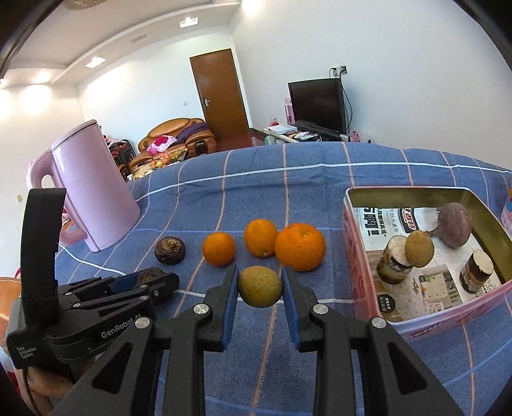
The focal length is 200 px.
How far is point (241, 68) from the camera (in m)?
3.112
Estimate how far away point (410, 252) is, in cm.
11.4
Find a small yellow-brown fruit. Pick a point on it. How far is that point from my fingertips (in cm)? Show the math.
Where the fingertips would meet: at (259, 274), depth ≈ 12.9 cm
Small yellow-brown fruit: at (260, 286), depth ≈ 10.4 cm
Forward = object depth − fingertip depth = 10.4 − 12.9 = -2.5 cm
Right of the fingertips ≈ 0.0 cm
Down from the fingertips ≈ 0.0 cm
Straight-line distance = √(forward² + right² + down²) = √((-2.5)² + 0.0² + 0.0²) = 2.5 cm
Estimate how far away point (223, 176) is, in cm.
28.5
